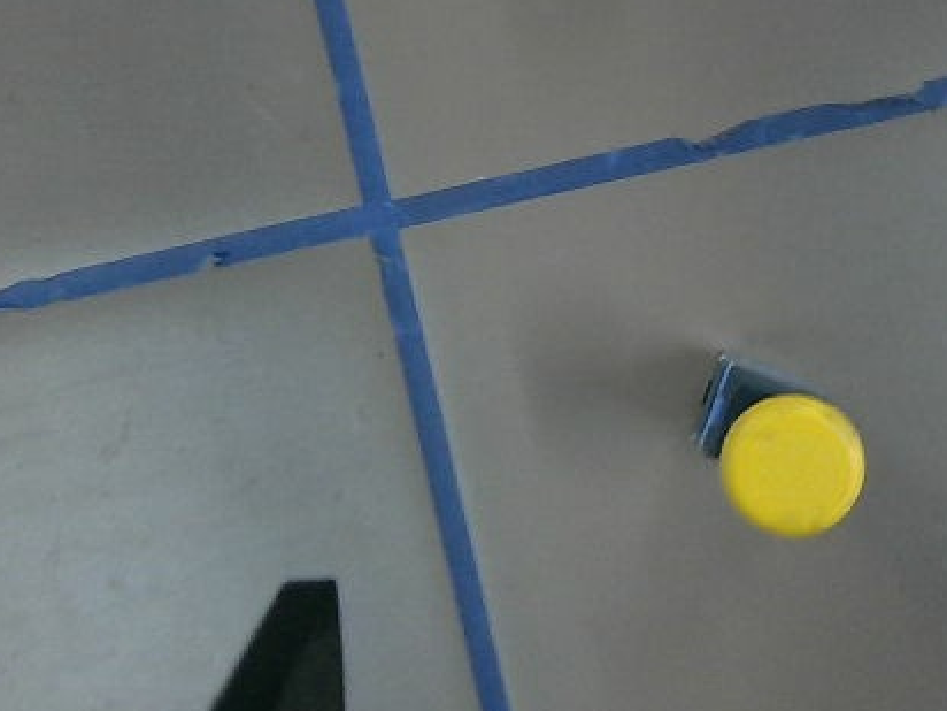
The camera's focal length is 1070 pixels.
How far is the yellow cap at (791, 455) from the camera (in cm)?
29.2
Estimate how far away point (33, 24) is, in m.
0.363
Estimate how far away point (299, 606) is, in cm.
13.7
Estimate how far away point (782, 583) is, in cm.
36.4
